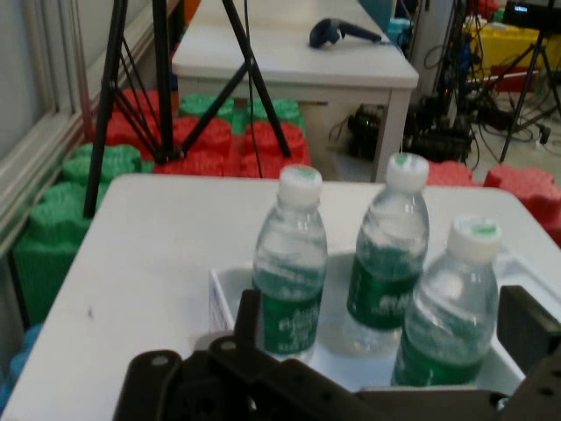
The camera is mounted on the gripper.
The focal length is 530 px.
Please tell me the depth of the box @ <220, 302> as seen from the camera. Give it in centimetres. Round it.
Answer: That's 45 cm.
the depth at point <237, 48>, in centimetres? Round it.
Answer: 140 cm, roughly.
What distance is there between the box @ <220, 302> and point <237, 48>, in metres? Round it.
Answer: 1.08 m
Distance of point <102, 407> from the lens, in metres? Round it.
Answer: Looks like 0.44 m.
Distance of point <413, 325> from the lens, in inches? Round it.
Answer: The camera is 15 in from point <413, 325>.
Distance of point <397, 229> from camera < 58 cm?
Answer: Yes.
